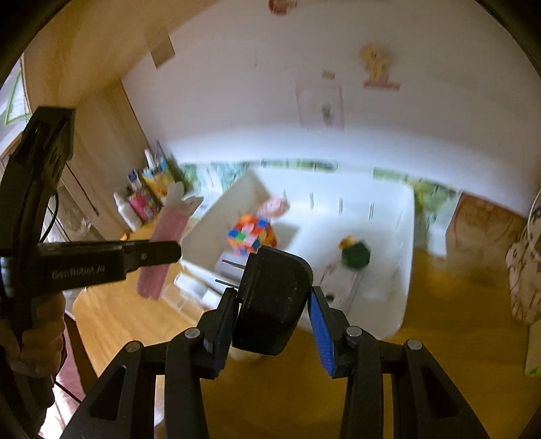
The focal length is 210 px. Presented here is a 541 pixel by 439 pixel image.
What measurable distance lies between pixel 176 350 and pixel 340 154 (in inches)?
13.17

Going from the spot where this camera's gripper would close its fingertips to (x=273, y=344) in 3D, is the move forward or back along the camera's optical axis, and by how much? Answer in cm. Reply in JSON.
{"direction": "back", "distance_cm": 2.6}

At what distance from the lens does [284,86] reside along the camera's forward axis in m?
0.259

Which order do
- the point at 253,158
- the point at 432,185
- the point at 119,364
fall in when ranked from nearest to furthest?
the point at 119,364 → the point at 432,185 → the point at 253,158

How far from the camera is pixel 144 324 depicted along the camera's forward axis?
1.025ft

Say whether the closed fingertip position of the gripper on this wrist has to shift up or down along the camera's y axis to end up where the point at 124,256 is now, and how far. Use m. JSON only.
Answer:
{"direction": "up", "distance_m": 0.027}

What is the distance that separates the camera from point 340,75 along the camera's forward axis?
0.684 feet

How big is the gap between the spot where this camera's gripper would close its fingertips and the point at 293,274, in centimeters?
2.9

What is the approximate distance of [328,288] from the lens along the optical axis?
0.265 metres

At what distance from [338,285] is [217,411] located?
24.1 centimetres

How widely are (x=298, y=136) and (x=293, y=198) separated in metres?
0.135

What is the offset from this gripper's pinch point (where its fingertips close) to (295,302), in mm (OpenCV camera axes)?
(10, -3, -24)

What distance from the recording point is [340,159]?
1.028ft

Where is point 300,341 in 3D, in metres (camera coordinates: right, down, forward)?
(0.034, 0.136, 0.249)

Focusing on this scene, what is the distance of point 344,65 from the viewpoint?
0.634ft

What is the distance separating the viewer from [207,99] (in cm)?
33.2

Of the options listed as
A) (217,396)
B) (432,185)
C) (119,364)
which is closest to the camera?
(119,364)

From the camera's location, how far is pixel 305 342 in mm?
246

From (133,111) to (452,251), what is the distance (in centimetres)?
87.4

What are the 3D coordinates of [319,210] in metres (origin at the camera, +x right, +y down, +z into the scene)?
(0.088, -0.055, 0.402)

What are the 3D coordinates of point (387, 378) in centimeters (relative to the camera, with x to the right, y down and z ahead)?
(13.6, 16.8, 18.0)

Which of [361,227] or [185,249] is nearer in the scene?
[185,249]

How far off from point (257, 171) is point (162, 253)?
12.17 inches

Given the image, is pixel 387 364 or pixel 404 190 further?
pixel 404 190

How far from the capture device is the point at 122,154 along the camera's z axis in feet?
1.514

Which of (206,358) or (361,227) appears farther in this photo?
(361,227)

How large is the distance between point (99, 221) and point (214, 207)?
42.1 centimetres
